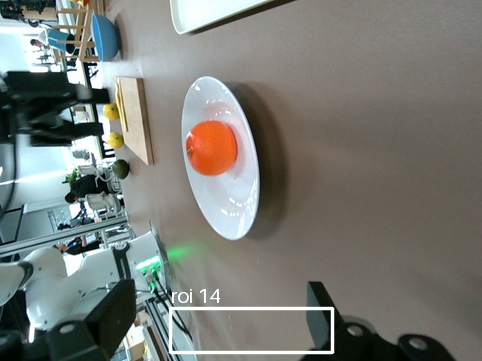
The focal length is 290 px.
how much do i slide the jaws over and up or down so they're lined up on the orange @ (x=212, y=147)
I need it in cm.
2.6 cm to the left, then 7.8 cm up
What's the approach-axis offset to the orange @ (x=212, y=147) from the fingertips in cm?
about 21.5 cm
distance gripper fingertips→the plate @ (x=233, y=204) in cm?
about 26.4 cm
